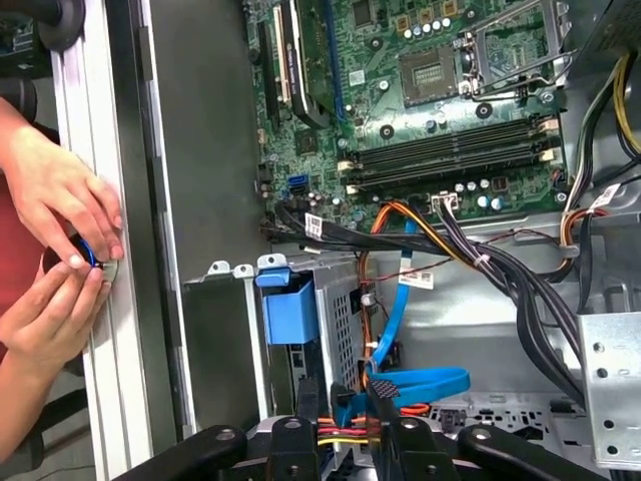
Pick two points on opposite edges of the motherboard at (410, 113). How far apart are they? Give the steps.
Real span: about 24.7 cm
Endpoints: (257, 116), (559, 111)
Apparent span = sqrt((559 - 257)^2 + (116 - 111)^2) = 302 px
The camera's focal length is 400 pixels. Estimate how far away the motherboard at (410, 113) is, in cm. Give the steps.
Depth = focal length * real span / apparent span = 400 * 24.7 / 302 = 32.7 cm
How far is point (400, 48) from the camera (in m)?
0.322
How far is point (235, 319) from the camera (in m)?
0.310
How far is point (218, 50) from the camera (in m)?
0.320
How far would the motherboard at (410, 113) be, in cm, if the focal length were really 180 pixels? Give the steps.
Depth = focal length * real span / apparent span = 180 * 24.7 / 302 = 14.7 cm
